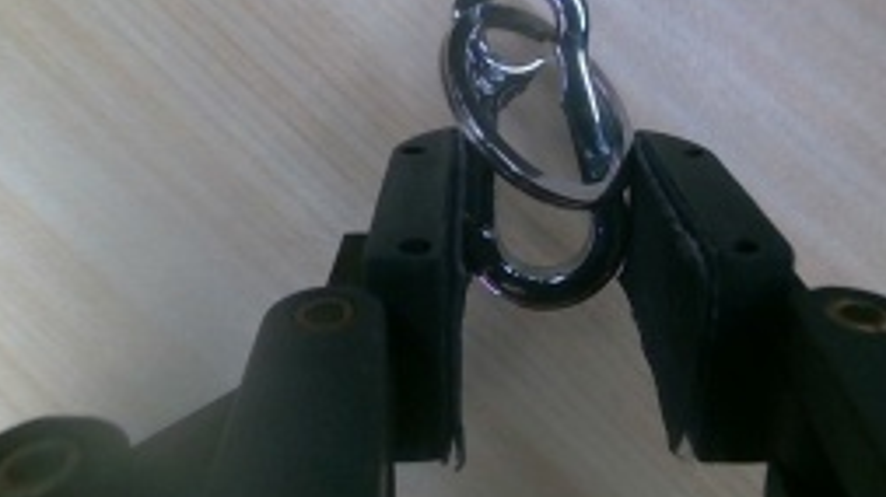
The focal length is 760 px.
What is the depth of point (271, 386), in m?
0.061
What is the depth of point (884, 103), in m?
0.121
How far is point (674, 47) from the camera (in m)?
0.121
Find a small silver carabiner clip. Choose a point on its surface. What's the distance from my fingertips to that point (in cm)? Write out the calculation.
Where the fingertips would meet: at (538, 194), depth ≈ 11.2 cm
Small silver carabiner clip: at (488, 82), depth ≈ 9.9 cm
Ahead = object depth − fingertip depth = 9.9 − 11.2 = -1.3 cm
Right of the fingertips ≈ -0.8 cm
Down from the fingertips ≈ -1.5 cm
Straight-line distance = √(ahead² + right² + down²) = √((-1.3)² + (-0.8)² + (-1.5)²) = 2.1 cm
